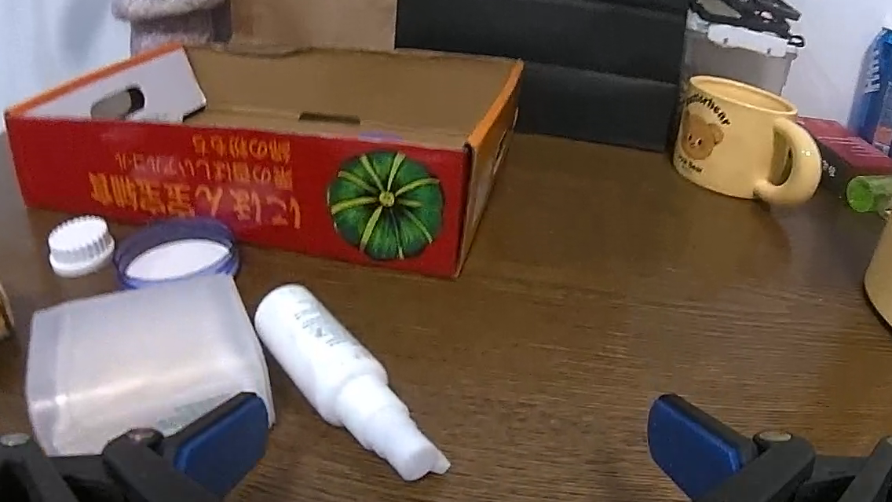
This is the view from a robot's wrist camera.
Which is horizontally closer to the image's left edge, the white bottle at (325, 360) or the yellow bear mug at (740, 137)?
the white bottle
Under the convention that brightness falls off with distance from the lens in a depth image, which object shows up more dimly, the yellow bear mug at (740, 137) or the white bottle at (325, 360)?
the yellow bear mug
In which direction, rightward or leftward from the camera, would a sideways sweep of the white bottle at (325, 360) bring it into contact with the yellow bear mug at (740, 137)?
rightward
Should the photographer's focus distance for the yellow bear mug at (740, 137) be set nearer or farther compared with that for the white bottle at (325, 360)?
farther
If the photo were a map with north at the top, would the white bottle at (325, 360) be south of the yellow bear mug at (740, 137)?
yes
